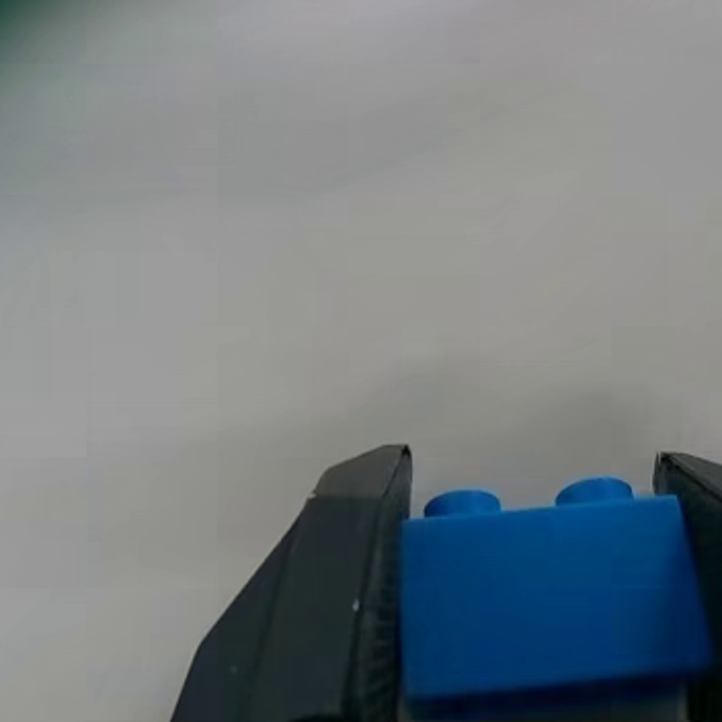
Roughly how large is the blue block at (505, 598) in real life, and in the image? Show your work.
True size ≈ 3.2 cm
Opposite edges: (402, 608), (698, 581)
Size in the image = √((698 - 402)² + (608 - 581)²) = 297 px
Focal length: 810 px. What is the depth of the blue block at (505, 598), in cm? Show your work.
Distance from the camera = focal length · true size / size in the image = 810 · 3.2 / 297 = 8.7 cm
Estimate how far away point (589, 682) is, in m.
0.081
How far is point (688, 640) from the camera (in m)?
0.084
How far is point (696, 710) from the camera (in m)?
0.089
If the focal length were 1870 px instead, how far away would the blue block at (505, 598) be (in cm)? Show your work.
Distance from the camera = focal length · true size / size in the image = 1870 · 3.2 / 297 = 20.1 cm
